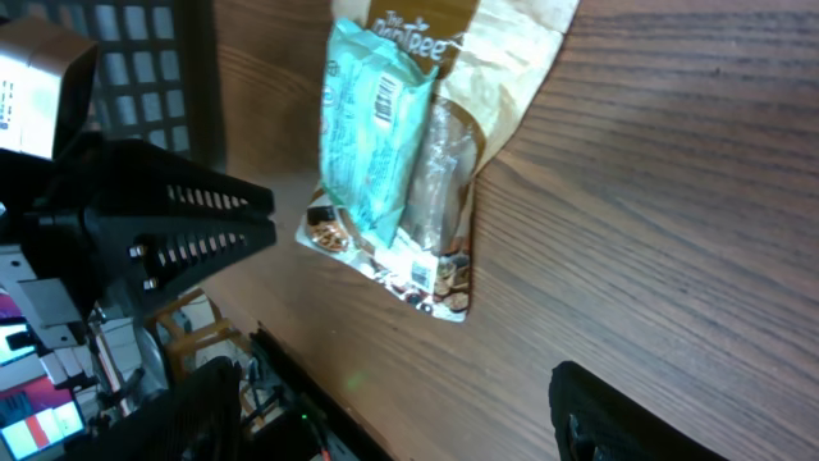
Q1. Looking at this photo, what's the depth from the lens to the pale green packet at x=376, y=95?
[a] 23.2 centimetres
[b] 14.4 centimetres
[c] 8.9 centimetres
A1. a

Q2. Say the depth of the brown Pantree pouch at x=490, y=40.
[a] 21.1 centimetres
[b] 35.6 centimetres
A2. a

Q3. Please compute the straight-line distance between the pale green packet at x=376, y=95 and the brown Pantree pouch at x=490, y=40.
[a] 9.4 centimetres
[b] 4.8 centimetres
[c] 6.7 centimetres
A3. c

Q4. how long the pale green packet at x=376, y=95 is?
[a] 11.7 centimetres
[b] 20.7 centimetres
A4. a

